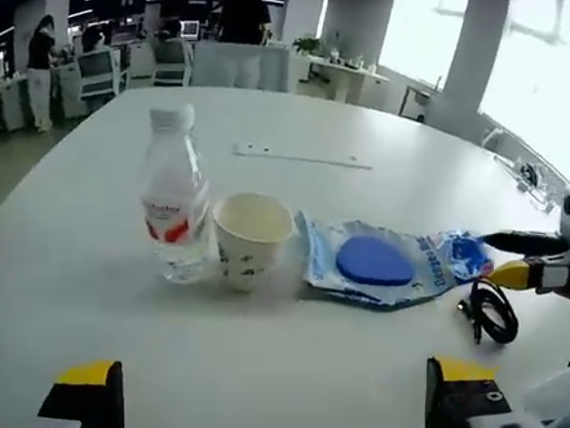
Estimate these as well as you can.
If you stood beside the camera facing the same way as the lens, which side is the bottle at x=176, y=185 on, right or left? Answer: left
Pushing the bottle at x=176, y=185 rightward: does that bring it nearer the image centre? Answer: yes
